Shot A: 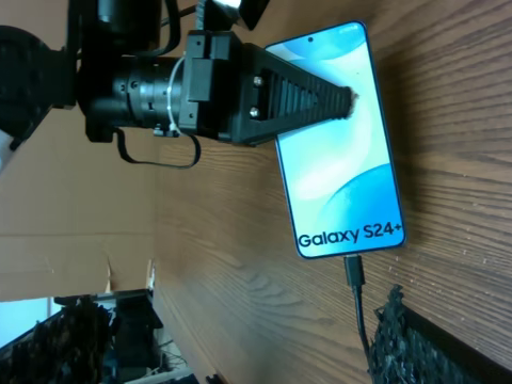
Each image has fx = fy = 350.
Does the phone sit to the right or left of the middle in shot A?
Right
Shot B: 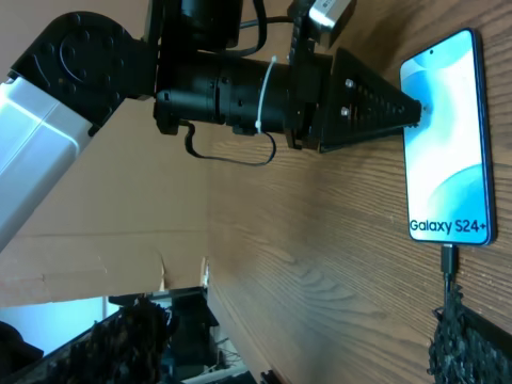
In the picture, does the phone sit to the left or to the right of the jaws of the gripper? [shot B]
Right
